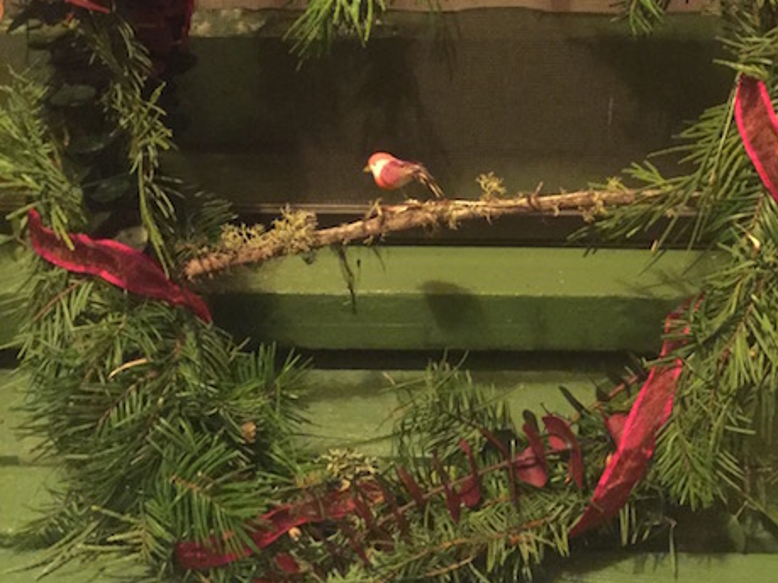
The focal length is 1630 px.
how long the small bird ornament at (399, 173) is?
Roughly 2.0 inches

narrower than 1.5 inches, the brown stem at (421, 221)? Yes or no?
Yes

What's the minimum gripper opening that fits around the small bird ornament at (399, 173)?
Roughly 0.8 inches

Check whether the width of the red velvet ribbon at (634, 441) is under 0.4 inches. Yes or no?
No

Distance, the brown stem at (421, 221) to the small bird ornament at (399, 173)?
Roughly 1.7 inches

